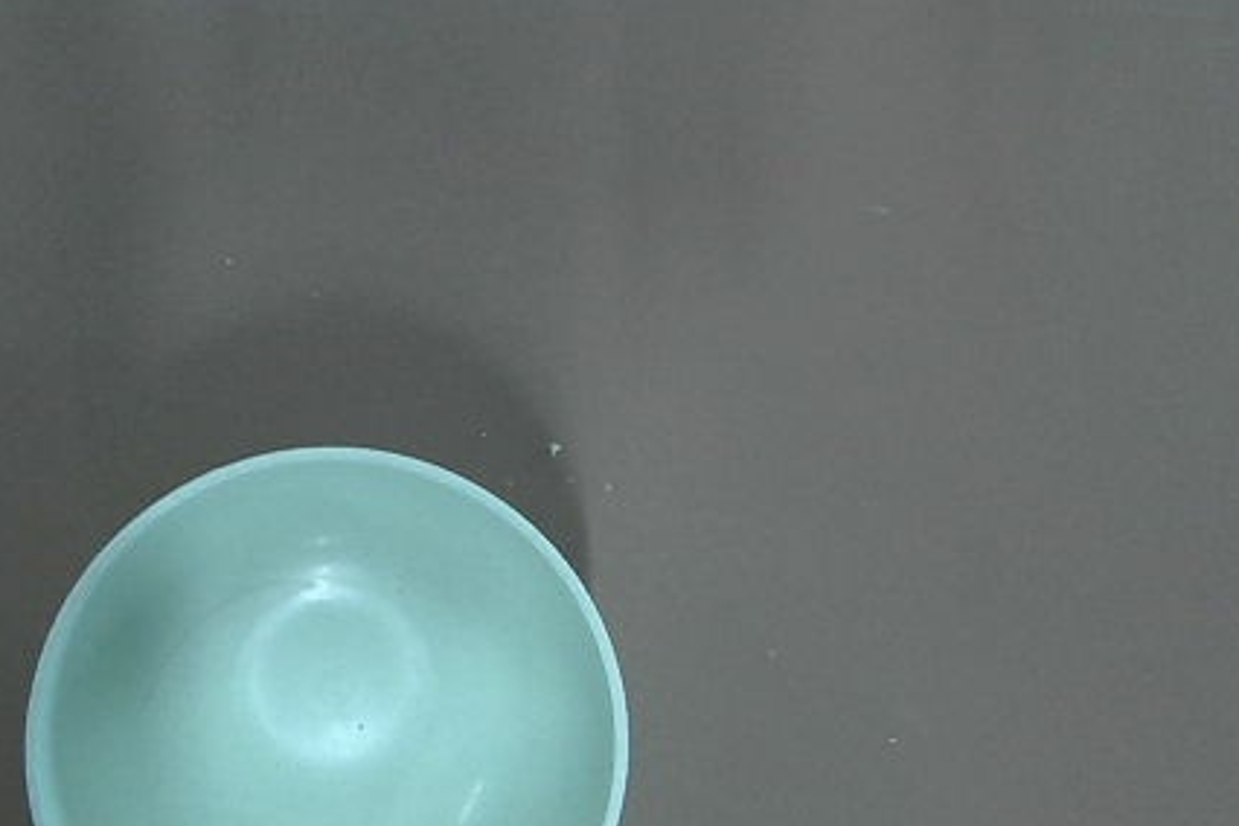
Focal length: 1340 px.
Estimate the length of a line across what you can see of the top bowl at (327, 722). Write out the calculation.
Real span ≈ 13.5 cm
Opposite edges: (27, 747), (626, 747)
Span in the image = 626 − 27 = 599 px
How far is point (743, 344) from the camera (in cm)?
36.4
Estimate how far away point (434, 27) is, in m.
0.360
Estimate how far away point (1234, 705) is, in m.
0.371
